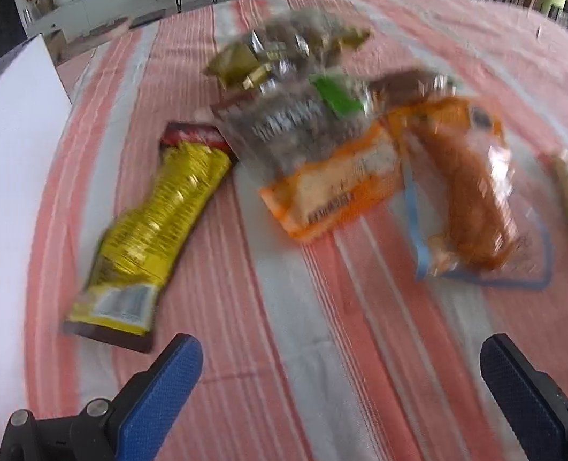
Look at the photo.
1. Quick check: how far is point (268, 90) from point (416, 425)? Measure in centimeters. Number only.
23
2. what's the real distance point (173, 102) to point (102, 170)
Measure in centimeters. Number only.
9
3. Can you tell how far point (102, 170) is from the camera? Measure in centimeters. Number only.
23
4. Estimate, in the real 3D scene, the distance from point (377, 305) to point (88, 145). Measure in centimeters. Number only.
27
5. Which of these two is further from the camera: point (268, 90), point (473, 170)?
point (268, 90)
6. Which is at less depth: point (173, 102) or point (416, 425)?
point (416, 425)
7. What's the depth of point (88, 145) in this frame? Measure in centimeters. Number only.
25
